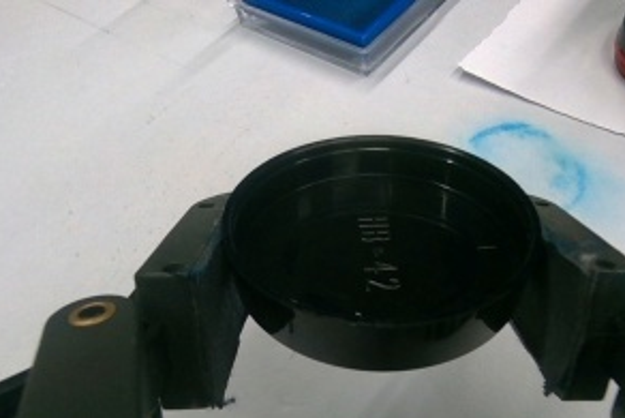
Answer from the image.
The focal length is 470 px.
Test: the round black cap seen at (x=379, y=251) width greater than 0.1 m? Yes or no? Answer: no
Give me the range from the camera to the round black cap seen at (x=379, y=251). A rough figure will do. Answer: approx. 10 cm
